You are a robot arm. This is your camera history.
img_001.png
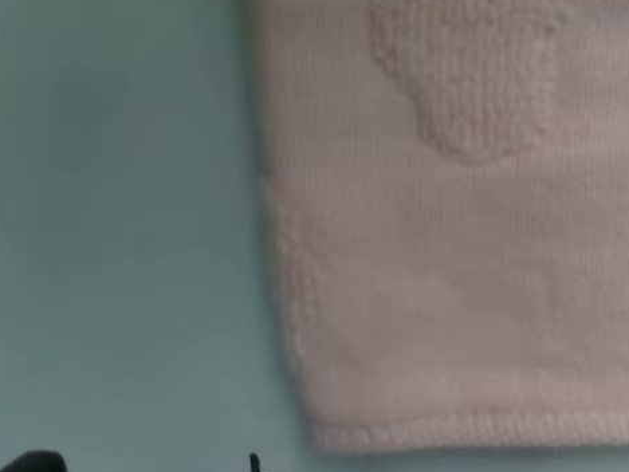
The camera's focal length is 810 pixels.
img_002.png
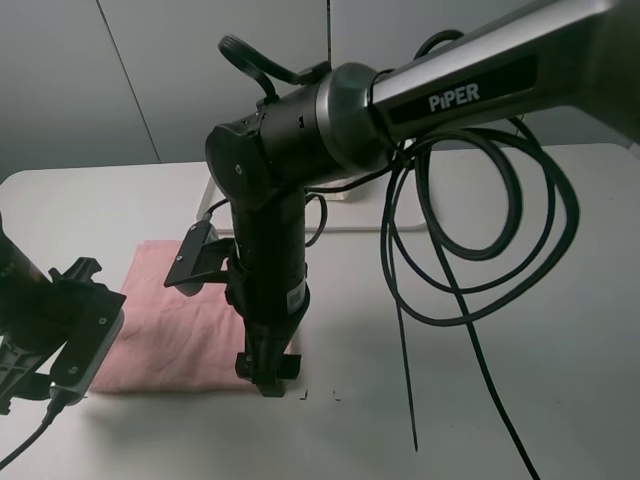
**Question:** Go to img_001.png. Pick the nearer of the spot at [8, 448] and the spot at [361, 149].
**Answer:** spot at [361, 149]

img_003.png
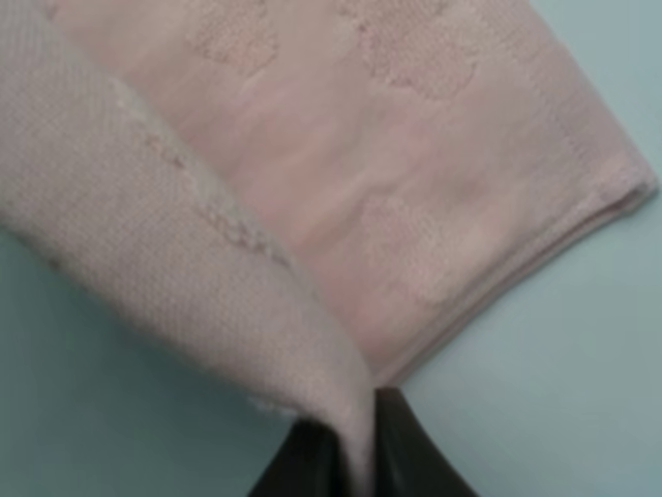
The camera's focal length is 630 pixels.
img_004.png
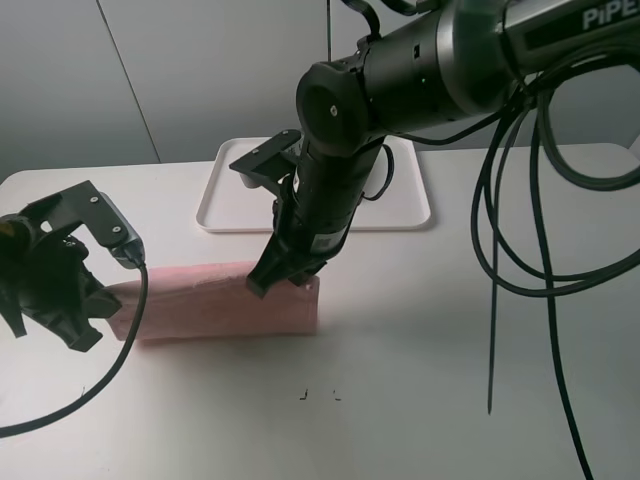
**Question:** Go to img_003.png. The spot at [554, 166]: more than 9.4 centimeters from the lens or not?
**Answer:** yes

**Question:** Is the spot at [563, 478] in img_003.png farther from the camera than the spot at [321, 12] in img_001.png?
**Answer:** no

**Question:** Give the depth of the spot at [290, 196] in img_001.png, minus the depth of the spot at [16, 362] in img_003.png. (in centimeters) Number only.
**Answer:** -5.8

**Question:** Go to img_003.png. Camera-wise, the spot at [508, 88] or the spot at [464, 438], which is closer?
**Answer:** spot at [508, 88]

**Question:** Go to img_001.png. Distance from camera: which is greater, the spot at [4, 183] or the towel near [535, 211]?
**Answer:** spot at [4, 183]

